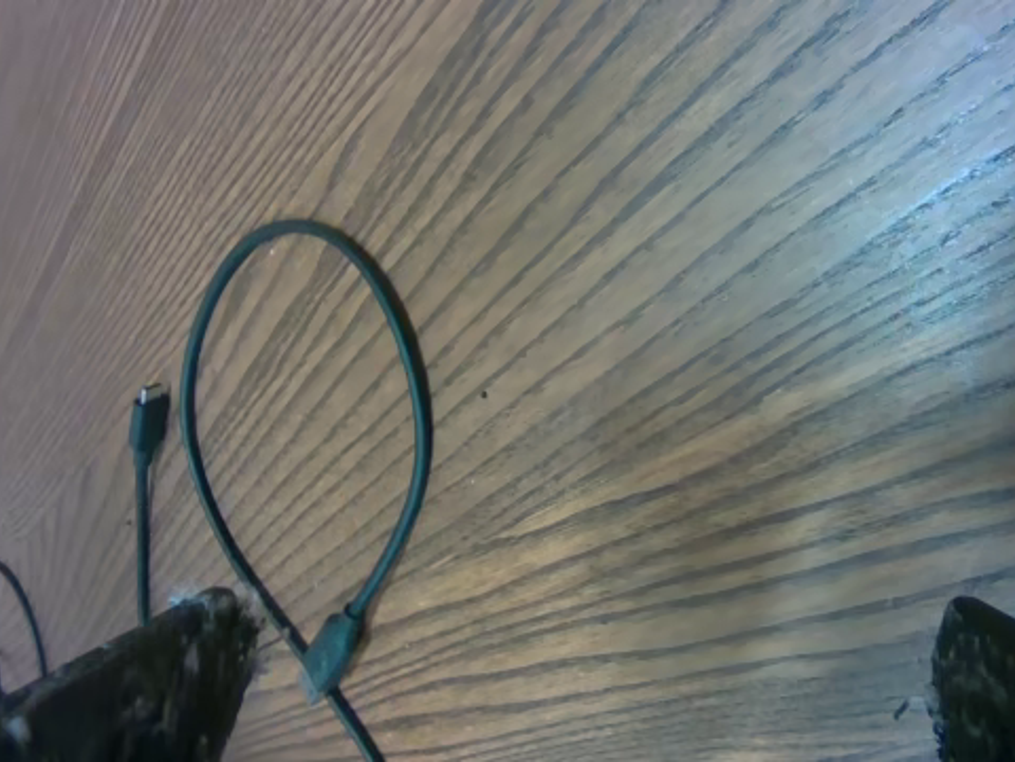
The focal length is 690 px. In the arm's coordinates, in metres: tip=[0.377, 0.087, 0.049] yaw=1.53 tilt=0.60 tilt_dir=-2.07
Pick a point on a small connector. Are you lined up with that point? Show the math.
Small connector: pixel (153, 401)
Spot straight below the gripper: (752, 502)
Error right in the image ≈ -0.256 m
Error up in the image ≈ -0.008 m (measured in the arm's xy plane; from this camera angle, the point appears above the landing spot)
Image right, in the arm's axes = (cos(yaw), sin(yaw)) = (cos(1.53), sin(1.53)) = (0.041, 0.999)
Image up, in the arm's axes = (-sin(yaw), cos(yaw)) = (-0.999, 0.041)
Move = error right * image right + error up * image up = -0.256 * (0.041, 0.999) + (-0.008) * (-0.999, 0.041) = (-0.003, -0.256) m
New position = tip + move = (0.377, 0.087) + (-0.003, -0.256) = (0.374, -0.169) m
Distance to move = sqrt((-0.003)^2 + (-0.256)^2) = 0.256 m
Lined up (within 0.02 m)? 0.256 >= 0.02, so no
